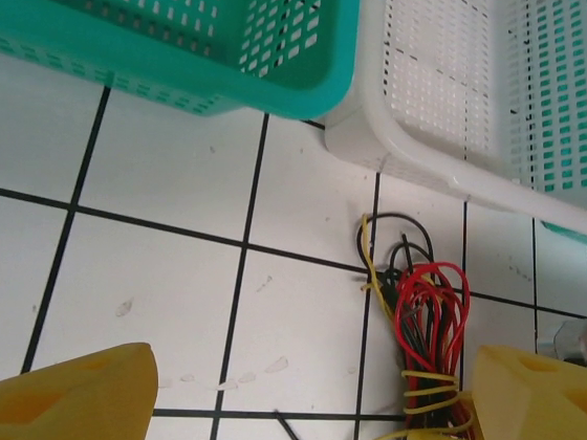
Of point column 210, row 66 and point column 486, row 143, the one in front from the camera's view is point column 210, row 66.
Measured from the camera, point column 286, row 431 sits behind point column 13, row 405 by 0.186 m.
In this image, the depth of point column 156, row 227 is roughly 0.243 m.
The camera's distance to point column 338, row 437 comes out to 0.273 m.
